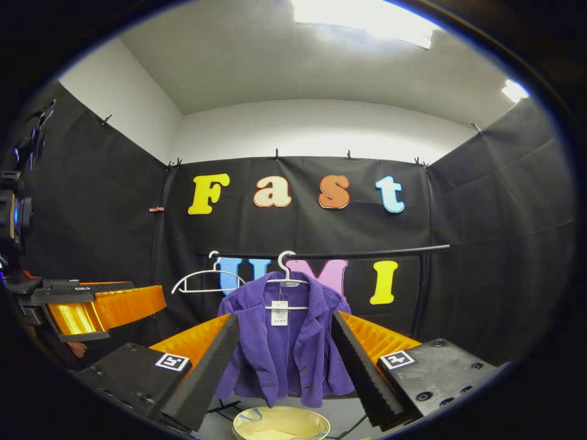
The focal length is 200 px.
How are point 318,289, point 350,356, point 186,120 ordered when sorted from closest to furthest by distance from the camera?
point 350,356 → point 318,289 → point 186,120

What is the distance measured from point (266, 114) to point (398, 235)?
1860 mm

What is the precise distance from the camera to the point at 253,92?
5.806ft

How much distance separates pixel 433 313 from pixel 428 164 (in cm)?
136.1

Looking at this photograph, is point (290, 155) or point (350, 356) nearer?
point (350, 356)

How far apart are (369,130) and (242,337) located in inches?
86.28

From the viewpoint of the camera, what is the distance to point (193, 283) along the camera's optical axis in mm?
987

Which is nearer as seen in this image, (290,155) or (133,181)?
(133,181)

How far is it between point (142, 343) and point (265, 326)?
998 millimetres

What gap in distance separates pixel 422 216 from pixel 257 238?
1100 mm

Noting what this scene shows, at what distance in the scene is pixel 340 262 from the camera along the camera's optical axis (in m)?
1.036

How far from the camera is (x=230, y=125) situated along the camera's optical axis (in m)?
1.788

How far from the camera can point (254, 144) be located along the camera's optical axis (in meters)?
1.684

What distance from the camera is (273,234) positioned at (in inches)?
42.81

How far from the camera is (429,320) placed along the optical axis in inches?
33.16

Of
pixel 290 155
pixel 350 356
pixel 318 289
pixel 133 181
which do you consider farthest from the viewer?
pixel 290 155

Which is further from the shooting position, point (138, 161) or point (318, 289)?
point (138, 161)

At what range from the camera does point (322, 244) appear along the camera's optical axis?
1075mm

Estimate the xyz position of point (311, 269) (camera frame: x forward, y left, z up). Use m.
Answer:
(1.022, -0.100, -0.305)

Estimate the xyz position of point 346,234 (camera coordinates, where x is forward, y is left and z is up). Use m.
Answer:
(1.099, -0.307, -0.093)

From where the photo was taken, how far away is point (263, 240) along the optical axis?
1.076m

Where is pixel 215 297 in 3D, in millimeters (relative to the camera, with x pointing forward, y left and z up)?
(973, 442, -502)

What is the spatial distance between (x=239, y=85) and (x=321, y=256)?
224.7cm
